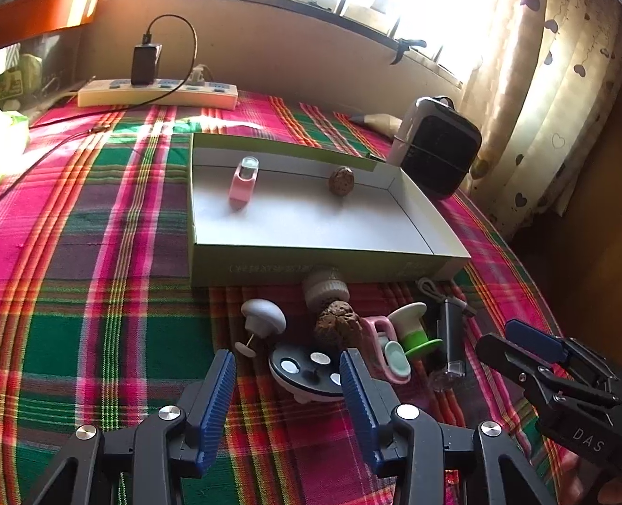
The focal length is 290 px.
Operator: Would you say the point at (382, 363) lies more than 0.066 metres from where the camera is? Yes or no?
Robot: yes
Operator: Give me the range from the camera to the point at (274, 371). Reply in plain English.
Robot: It's roughly 0.123 metres from the lens.
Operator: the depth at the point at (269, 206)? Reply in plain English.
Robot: Maybe 0.239 metres.
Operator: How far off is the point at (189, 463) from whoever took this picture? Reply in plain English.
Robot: Estimated at 0.055 metres.
